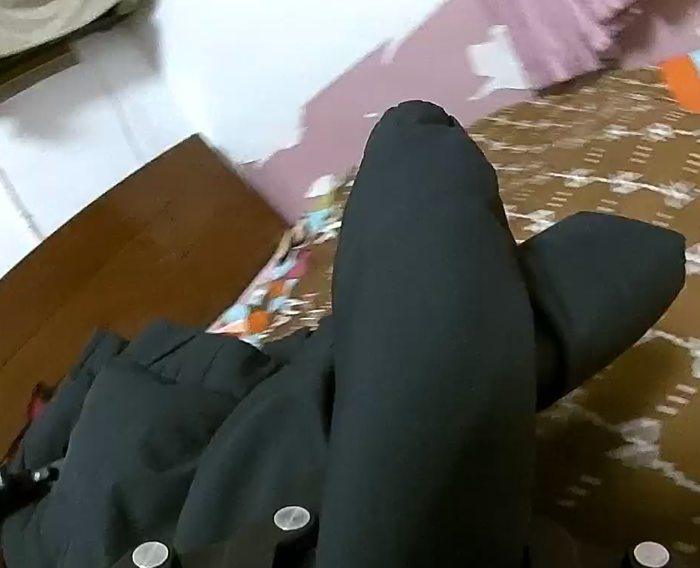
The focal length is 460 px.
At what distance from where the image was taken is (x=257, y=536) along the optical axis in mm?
76

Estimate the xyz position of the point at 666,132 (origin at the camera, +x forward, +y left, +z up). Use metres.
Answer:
(0.378, -0.323, 0.166)

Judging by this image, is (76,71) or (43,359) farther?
(76,71)

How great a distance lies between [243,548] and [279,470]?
0.071 m

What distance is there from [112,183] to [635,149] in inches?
51.96

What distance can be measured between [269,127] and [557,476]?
1.391 m

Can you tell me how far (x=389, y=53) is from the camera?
3.623 ft

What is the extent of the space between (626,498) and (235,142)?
1.547 metres

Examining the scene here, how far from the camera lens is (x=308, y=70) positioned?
1230mm

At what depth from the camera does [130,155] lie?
4.243ft

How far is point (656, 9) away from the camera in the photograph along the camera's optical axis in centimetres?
71.3

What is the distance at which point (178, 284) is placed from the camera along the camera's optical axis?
1234 mm

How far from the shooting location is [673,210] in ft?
1.067

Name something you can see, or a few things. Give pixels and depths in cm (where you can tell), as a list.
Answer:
- brown patterned blanket (690, 360): 20.8 cm
- large black puffy jacket (157, 413)
- wooden headboard (52, 270): 99.8 cm

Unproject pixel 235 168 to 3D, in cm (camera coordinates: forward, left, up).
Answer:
(156.7, 41.0, 41.0)

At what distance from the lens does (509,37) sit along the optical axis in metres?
0.918

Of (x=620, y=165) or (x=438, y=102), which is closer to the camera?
(x=620, y=165)

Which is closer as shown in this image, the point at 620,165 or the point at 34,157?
the point at 620,165
